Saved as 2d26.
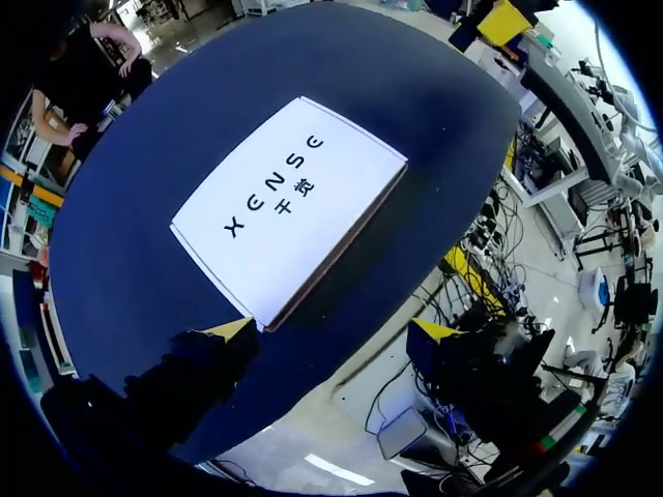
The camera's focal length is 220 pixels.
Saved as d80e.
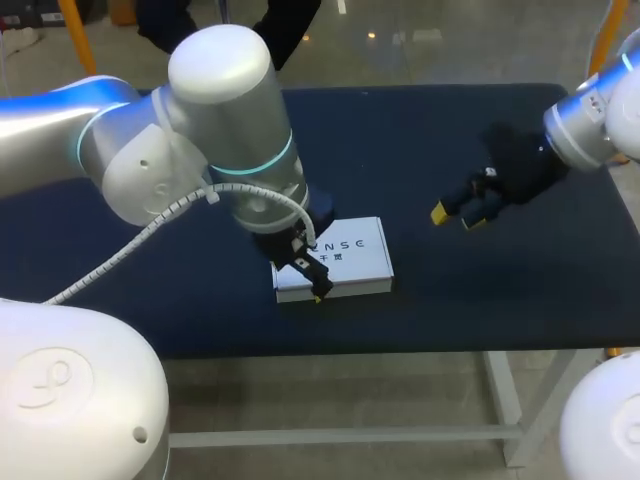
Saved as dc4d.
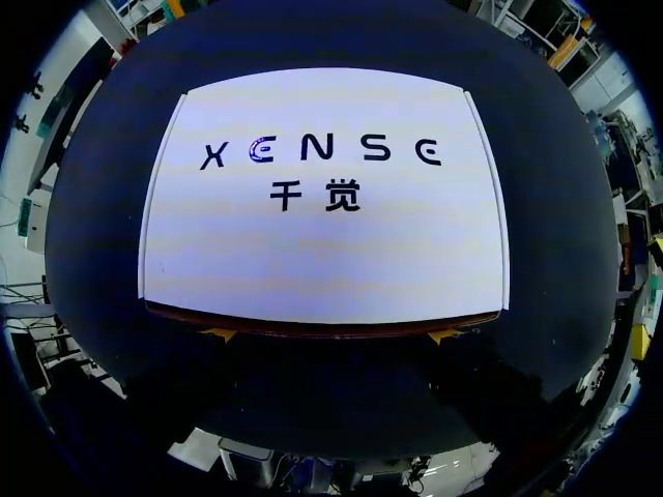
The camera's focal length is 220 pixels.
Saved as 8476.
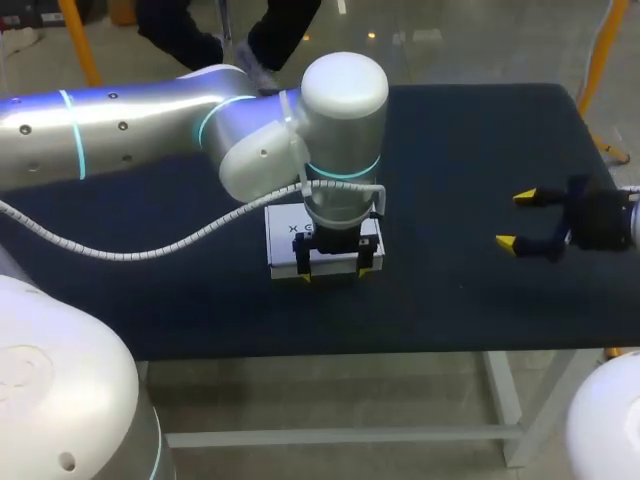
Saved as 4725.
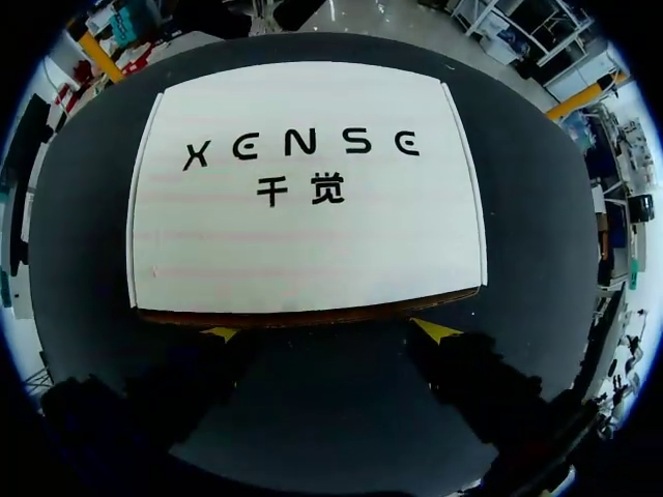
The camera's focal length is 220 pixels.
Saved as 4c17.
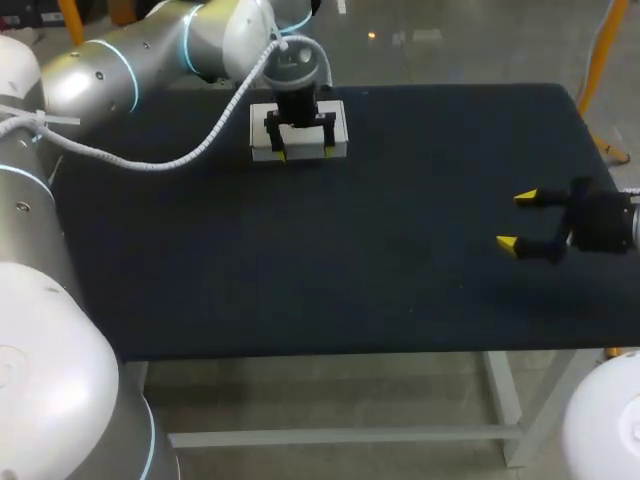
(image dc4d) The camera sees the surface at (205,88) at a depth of 14.3 centimeters.
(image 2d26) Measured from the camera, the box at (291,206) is 17.6 centimeters away.
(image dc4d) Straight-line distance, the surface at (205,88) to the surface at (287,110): 10.3 centimeters.
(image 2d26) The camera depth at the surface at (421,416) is 63.9 centimeters.
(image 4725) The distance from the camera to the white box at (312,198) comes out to 8.8 centimeters.
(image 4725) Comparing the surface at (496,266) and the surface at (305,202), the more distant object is the surface at (496,266).
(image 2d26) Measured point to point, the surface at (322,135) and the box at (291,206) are 7.8 centimeters apart.
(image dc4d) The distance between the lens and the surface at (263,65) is 14.5 centimeters.
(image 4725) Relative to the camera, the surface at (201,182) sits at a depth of 8.2 centimeters.
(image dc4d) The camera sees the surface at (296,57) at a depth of 14.6 centimeters.
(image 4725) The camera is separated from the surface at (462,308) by 13.9 centimeters.
